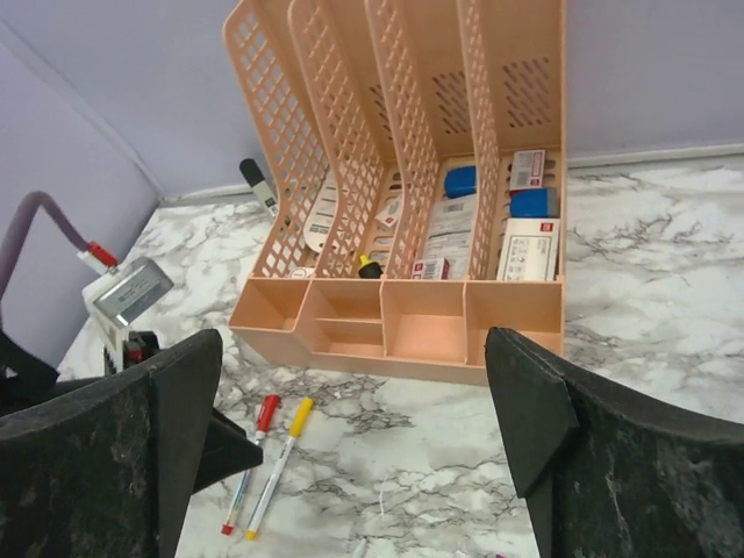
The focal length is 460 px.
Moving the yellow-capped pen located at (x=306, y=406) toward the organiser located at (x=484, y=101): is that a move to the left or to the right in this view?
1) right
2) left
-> 1)
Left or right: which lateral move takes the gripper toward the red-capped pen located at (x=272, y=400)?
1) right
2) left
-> 2)
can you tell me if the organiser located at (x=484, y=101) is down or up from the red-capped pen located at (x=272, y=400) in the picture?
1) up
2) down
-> 1)
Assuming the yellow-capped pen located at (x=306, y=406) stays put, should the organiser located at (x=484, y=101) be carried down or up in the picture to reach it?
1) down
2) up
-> 1)
